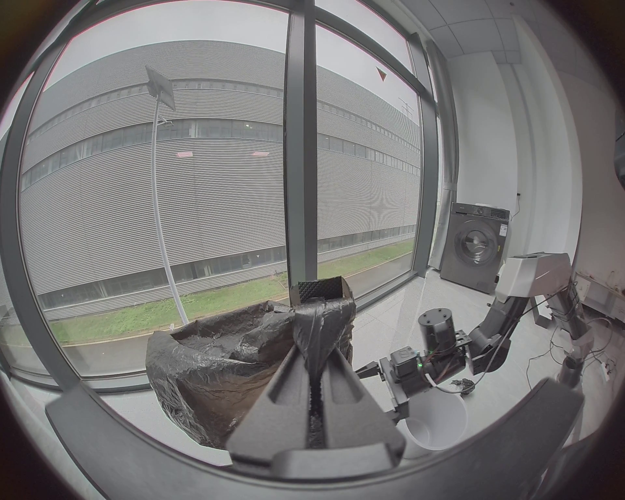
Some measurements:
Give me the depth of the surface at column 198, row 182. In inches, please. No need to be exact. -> Roughly 20 in.
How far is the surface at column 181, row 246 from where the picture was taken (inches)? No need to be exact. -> Its depth is about 21 in.
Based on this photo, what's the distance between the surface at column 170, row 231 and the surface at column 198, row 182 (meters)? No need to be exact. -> Around 0.21 m, point to point.
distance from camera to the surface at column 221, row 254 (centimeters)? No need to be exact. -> 64 cm.
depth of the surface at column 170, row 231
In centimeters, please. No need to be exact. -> Roughly 49 cm from the viewpoint.
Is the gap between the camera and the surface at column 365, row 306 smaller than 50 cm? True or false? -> false
